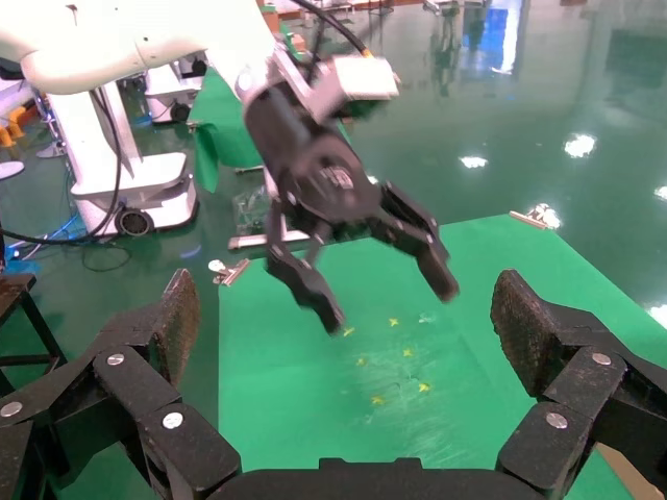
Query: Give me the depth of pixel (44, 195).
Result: about 2.741 metres
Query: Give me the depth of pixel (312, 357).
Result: about 0.605 metres
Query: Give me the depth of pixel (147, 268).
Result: about 2.053 metres
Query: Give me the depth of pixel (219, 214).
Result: about 2.446 metres
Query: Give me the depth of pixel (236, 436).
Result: about 0.511 metres
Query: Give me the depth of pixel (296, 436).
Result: about 0.507 metres
